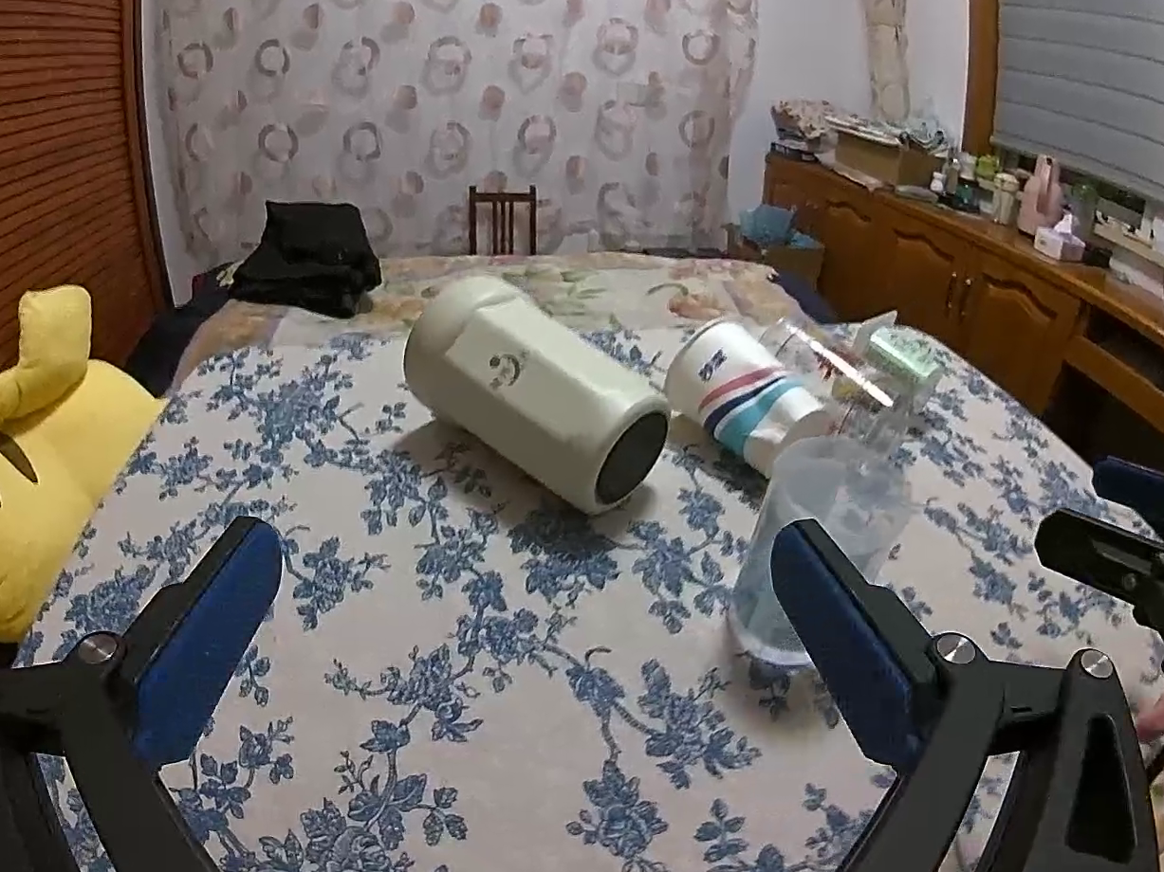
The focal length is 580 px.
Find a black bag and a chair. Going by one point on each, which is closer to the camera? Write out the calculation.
Black bag: pixel (309, 258), depth ≈ 122.5 cm
Chair: pixel (504, 220), depth ≈ 217.2 cm
Comparison: 122.5 < 217.2
Closer: black bag
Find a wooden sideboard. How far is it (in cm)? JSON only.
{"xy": [997, 281], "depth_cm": 107.0}
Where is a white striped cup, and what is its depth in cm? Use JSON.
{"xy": [741, 390], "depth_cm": 32.4}
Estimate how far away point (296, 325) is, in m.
1.10
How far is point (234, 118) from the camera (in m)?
1.86
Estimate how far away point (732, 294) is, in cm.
133.0
